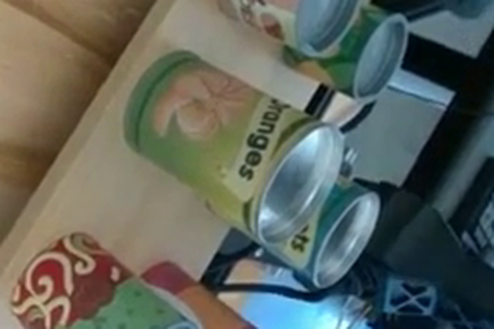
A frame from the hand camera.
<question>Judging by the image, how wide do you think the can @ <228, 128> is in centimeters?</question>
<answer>The can @ <228, 128> has a width of 6.2 cm.</answer>
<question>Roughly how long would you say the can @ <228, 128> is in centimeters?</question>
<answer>In real life, the can @ <228, 128> is about 11.8 cm long.</answer>
